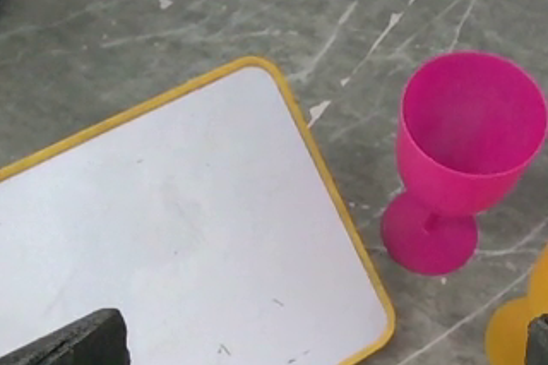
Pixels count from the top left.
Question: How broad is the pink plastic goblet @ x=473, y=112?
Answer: 70 millimeters

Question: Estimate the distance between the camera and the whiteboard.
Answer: 412 millimeters

